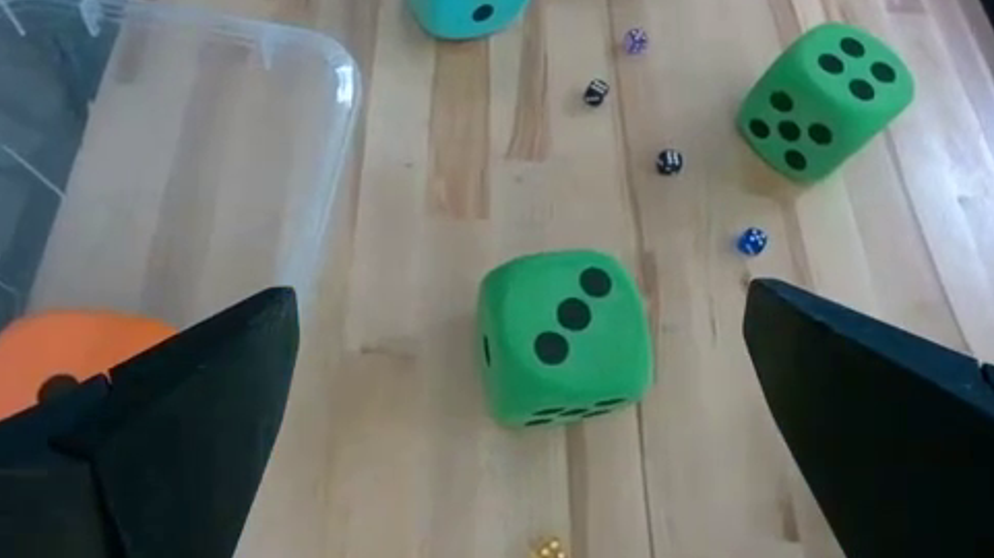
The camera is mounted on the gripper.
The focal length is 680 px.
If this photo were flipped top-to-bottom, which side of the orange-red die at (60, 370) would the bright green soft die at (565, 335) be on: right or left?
right

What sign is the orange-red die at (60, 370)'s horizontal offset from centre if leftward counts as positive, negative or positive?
positive

